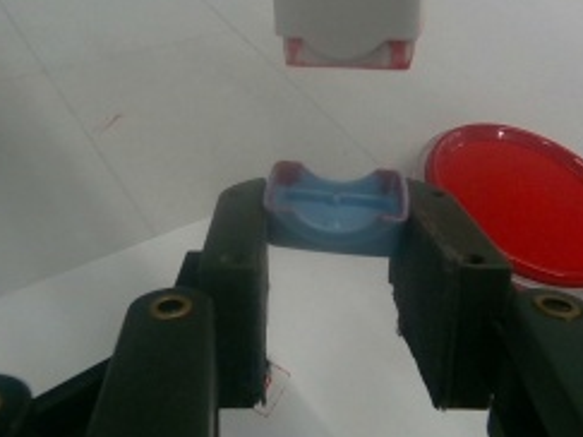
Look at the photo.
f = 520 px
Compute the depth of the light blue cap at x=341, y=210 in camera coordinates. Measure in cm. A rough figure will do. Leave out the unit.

8

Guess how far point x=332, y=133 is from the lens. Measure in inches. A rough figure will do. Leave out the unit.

8

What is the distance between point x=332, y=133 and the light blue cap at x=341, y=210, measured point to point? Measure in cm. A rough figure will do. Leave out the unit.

13

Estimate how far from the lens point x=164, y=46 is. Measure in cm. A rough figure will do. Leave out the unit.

23

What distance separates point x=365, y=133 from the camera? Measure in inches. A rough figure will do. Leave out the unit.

8

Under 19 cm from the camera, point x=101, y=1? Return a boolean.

False

